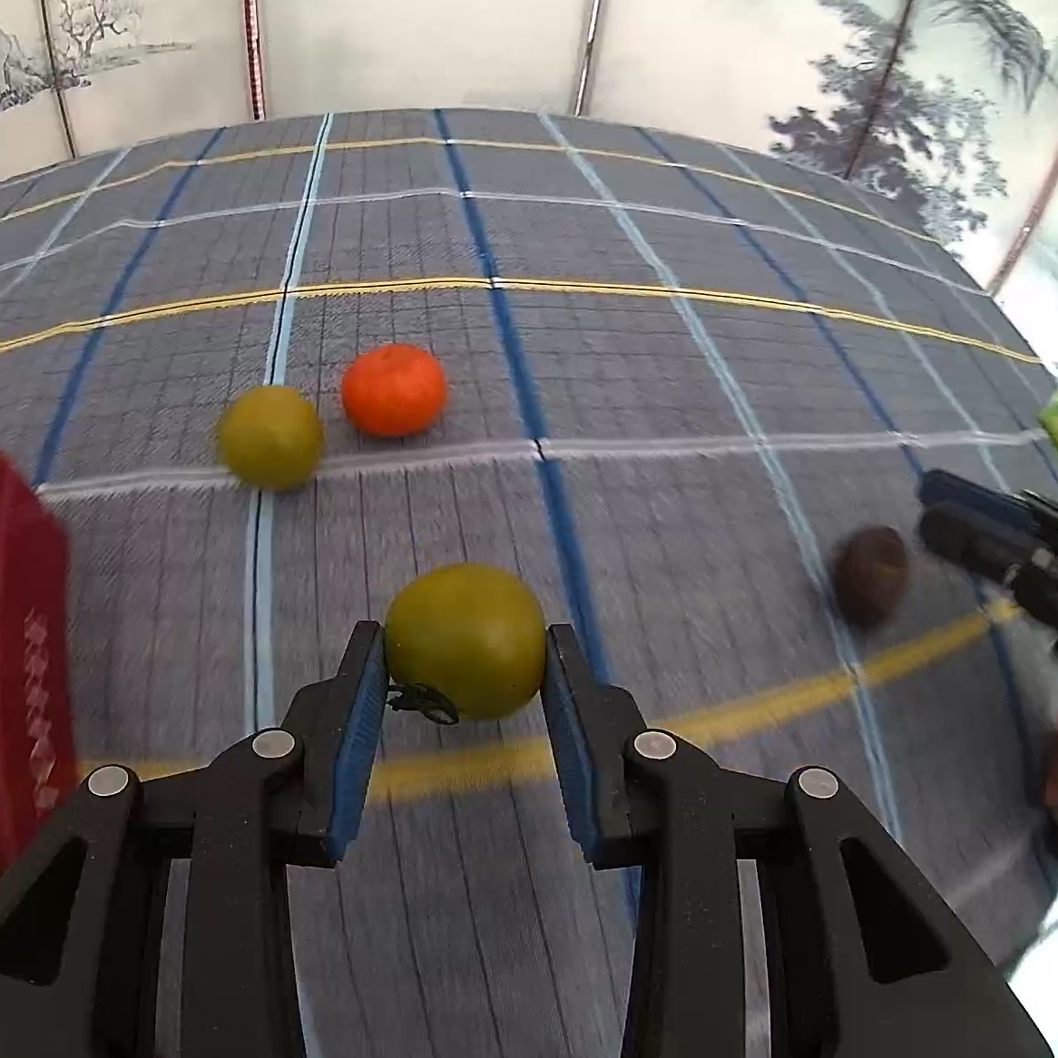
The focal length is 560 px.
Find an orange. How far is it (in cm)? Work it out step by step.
Location: (393, 389)
Opposite edges: (340, 391), (448, 391)
Apparent size = 448 − 340 = 108 px
True size ≈ 3.8 cm
Distance = focal length × true size / apparent size = 560 × 3.8 / 108 = 19.7 cm
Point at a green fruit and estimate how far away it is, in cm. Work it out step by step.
Location: (465, 639)
Opposite edges: (386, 650), (545, 636)
Apparent size = √((545 − 386)² + (650 − 636)²) = 160 px
True size ≈ 3.2 cm
Distance = focal length × true size / apparent size = 560 × 3.2 / 160 = 11.2 cm
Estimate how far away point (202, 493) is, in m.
0.187
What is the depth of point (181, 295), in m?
0.254
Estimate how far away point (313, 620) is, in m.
0.164
